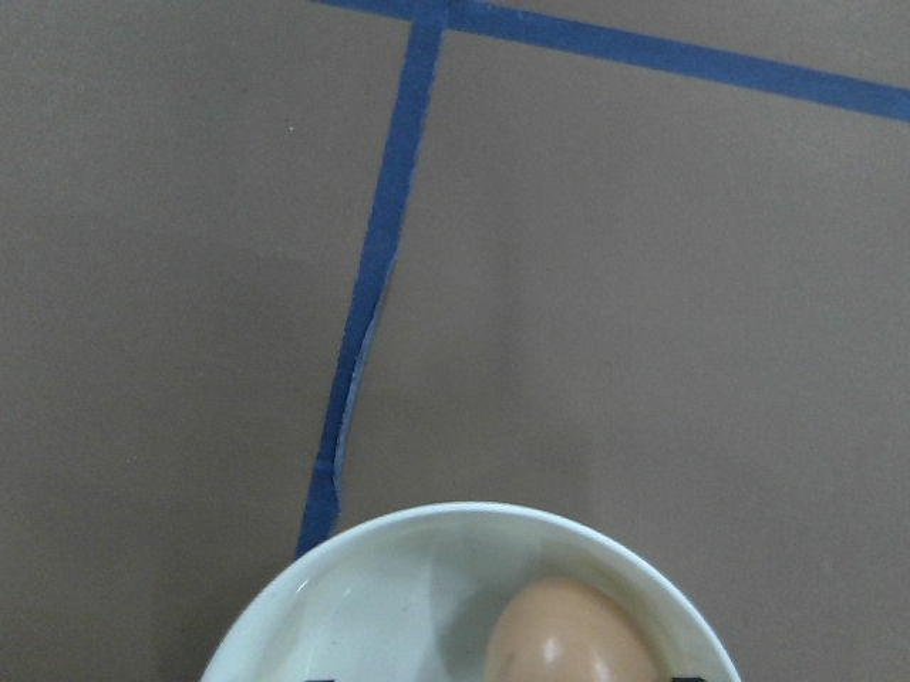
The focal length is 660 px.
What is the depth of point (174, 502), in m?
0.184
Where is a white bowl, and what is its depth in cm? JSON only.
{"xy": [395, 600], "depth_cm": 17.5}
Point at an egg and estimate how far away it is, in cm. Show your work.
Position in the image: (560, 631)
Endpoints: (494, 630), (637, 630)
Size in the image = 637 - 494 = 143 px
Real size: about 3.4 cm
Depth = focal length * real size / size in the image = 660 * 3.4 / 143 = 15.7 cm
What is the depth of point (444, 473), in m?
0.185
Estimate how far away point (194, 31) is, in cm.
19.5
